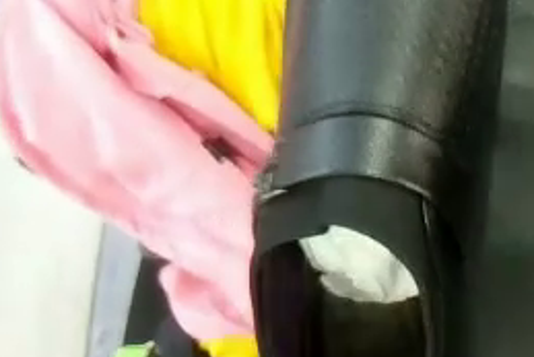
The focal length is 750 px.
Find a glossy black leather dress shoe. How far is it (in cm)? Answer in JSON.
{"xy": [378, 174], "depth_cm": 23.5}
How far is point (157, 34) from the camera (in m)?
0.691
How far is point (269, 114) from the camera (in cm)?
69.4
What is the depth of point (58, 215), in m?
1.633
